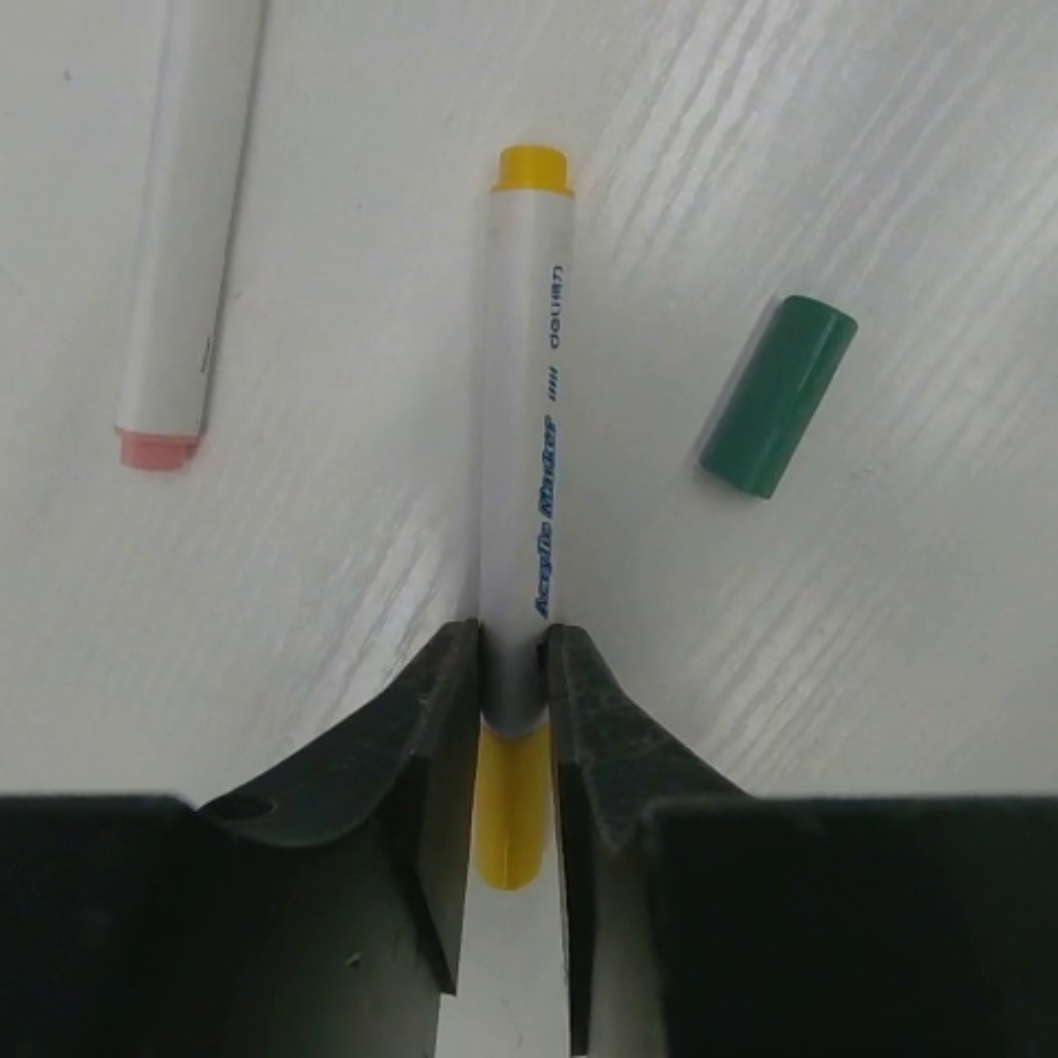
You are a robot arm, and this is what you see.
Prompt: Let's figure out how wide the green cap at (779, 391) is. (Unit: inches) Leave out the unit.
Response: 0.5

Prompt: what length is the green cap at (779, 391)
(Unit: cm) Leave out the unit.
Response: 2.9

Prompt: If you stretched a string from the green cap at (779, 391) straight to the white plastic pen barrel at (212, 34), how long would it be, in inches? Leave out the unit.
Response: 3.9

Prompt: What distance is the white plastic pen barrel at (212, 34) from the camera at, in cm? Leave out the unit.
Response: 12.6

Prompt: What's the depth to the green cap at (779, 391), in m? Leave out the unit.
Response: 0.129

